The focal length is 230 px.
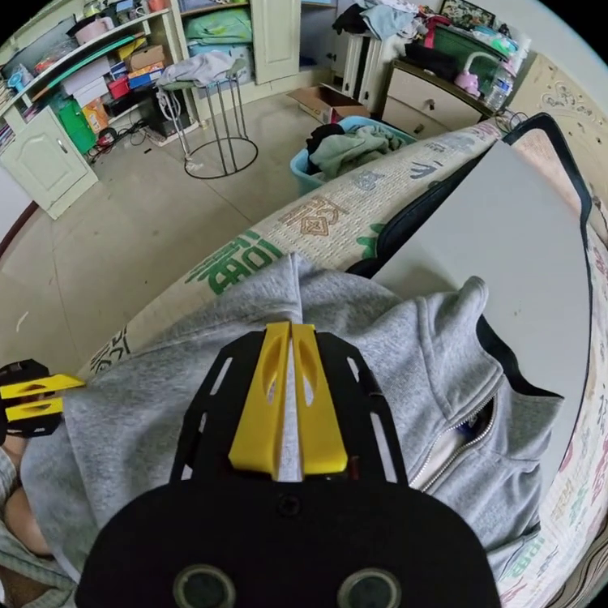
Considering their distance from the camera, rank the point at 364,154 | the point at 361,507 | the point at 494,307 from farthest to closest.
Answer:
the point at 364,154
the point at 494,307
the point at 361,507

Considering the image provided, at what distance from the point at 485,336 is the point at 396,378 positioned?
14.5cm

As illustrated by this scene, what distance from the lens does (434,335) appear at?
0.625 feet

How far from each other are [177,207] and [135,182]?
51.3cm

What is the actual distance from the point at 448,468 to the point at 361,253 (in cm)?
27.1

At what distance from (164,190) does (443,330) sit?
1421 mm

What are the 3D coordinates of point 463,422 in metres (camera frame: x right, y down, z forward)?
(0.174, 0.121, 0.189)

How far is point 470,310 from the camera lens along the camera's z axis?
0.643 ft

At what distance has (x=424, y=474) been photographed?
6.79 inches

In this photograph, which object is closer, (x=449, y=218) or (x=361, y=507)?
(x=361, y=507)

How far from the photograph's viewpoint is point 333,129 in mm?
730

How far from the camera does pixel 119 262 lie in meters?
0.893

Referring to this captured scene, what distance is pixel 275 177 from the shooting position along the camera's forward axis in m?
1.089

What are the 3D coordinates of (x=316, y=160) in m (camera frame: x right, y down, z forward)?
(0.047, -0.503, 0.723)

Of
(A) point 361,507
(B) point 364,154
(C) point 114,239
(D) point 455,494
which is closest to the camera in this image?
(A) point 361,507

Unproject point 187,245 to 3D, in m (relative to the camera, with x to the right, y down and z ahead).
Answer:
(-0.506, -0.269, 0.920)

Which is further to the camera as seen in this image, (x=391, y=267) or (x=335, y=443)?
(x=391, y=267)

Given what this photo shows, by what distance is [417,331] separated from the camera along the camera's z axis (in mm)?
194

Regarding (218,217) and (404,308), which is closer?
(404,308)

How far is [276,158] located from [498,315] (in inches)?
50.96

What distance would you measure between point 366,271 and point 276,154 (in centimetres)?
125.1

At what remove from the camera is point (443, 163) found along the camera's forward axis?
1.361 ft

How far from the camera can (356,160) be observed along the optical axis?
27.06 inches
